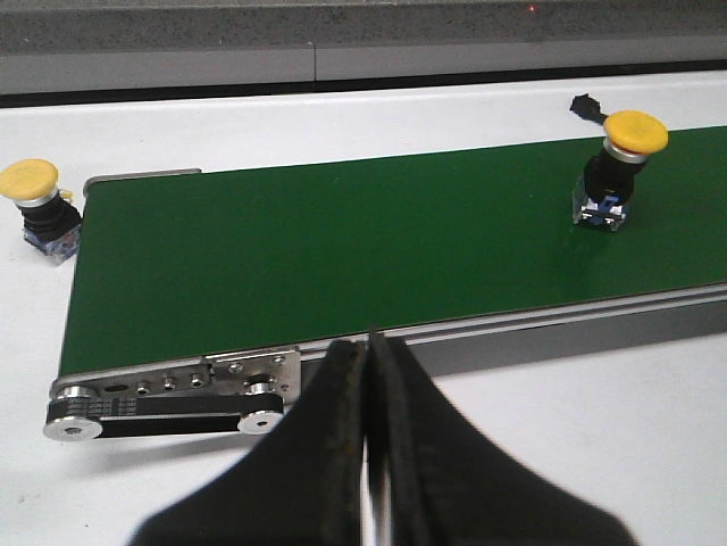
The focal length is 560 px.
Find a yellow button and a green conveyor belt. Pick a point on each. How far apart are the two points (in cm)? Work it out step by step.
Yellow button: at (634, 131), depth ≈ 33.4 cm
Green conveyor belt: at (198, 264), depth ≈ 35.1 cm
Gap in the image plane ≈ 27.7 cm
Depth gap = 35.1 - 33.4 = 1.7 cm
Distance = √(gap in the image plane² + depth gap²) = √(27.7² + 1.7²) = 27.8 cm
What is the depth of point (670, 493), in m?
0.346
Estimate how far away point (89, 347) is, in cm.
30.9
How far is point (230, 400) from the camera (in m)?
0.315
